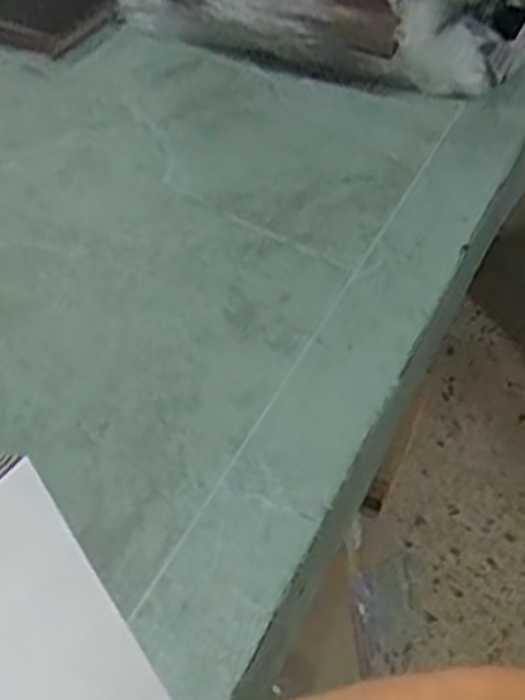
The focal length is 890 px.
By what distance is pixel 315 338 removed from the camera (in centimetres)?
60.8

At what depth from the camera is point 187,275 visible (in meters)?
0.647

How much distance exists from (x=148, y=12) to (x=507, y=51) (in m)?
0.348

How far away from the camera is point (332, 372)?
582 mm

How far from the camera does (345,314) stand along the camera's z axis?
0.629 meters

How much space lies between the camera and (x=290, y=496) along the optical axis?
500 mm

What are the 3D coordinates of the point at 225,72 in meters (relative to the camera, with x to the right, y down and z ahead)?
(-0.037, -0.257, 0.906)

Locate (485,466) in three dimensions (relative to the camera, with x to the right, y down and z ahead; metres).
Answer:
(0.412, 0.219, 1.661)

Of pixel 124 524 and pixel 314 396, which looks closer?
pixel 124 524

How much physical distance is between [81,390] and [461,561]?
44.59 inches

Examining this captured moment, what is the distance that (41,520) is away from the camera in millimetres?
289

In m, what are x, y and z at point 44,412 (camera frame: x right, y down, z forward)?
(-0.133, 0.038, 0.537)

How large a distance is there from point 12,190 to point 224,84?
0.832 feet

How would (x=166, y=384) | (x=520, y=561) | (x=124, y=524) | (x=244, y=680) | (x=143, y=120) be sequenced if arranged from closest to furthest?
(x=244, y=680), (x=124, y=524), (x=166, y=384), (x=143, y=120), (x=520, y=561)

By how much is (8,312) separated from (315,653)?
66.7 cm

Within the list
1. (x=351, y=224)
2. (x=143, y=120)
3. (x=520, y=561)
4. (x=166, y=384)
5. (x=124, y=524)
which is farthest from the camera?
(x=520, y=561)

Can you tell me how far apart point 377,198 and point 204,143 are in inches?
6.17

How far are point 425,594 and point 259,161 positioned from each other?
926 millimetres

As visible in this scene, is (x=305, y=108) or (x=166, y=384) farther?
(x=305, y=108)

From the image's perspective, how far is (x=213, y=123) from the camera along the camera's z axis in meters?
0.814

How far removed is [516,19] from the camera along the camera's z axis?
2.887 ft

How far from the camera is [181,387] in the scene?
0.560 meters

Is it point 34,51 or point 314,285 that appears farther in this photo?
point 34,51
